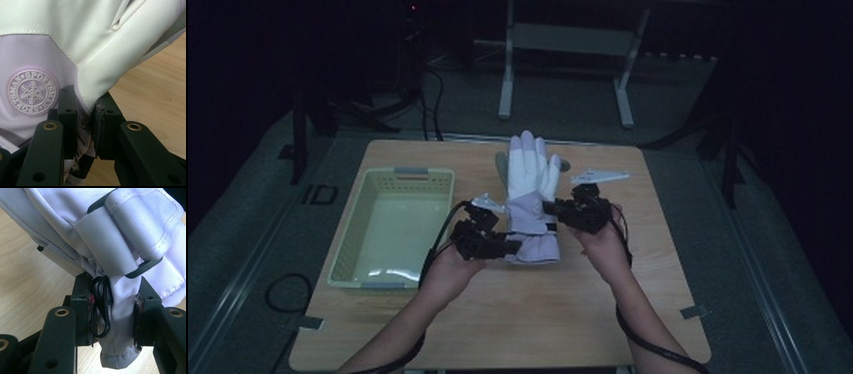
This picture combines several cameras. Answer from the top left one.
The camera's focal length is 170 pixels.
the surface at (163, 132) camera distance	26.3 cm
the surface at (130, 107) camera distance	29.2 cm
the surface at (157, 96) camera distance	30.1 cm
the surface at (42, 125) camera distance	6.9 cm
the surface at (113, 152) camera distance	8.4 cm
